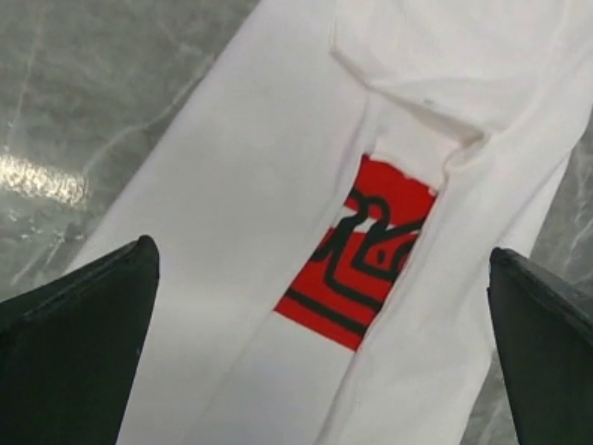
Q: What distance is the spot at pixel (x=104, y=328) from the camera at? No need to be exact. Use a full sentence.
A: In this image, the depth of the spot at pixel (x=104, y=328) is roughly 12 cm.
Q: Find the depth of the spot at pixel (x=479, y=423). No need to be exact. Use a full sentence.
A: The depth at the spot at pixel (x=479, y=423) is 42 cm.
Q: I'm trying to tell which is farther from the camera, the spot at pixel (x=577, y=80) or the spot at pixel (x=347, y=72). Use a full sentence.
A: In this photo, of the spot at pixel (x=577, y=80) and the spot at pixel (x=347, y=72), the more distant one is the spot at pixel (x=577, y=80).
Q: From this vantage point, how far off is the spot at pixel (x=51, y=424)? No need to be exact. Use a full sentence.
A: Looking through the camera, the spot at pixel (x=51, y=424) is about 10 cm away.
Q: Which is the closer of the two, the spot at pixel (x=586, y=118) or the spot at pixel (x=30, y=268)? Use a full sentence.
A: From the camera's viewpoint, the closer of the spot at pixel (x=586, y=118) and the spot at pixel (x=30, y=268) is the spot at pixel (x=30, y=268).
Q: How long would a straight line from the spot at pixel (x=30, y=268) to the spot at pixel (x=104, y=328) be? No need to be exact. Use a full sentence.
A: The estimated distance from the spot at pixel (x=104, y=328) to the spot at pixel (x=30, y=268) is 21 cm.
